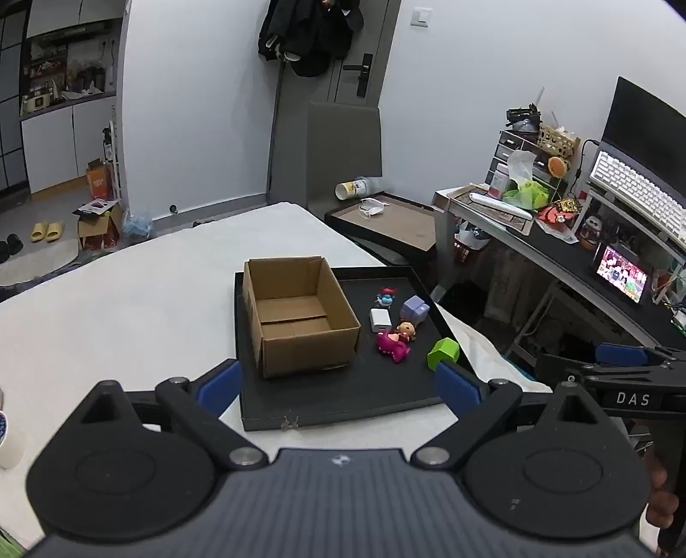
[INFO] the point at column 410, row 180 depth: 124 cm.
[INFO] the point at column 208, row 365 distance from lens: 49 cm.
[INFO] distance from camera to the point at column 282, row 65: 153 cm.
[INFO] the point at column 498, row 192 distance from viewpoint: 74 cm.
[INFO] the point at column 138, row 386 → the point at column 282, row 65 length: 184 cm.
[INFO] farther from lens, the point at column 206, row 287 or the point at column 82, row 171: The point at column 82, row 171.
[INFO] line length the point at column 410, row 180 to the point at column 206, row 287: 94 cm.
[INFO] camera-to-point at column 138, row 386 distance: 43 cm.
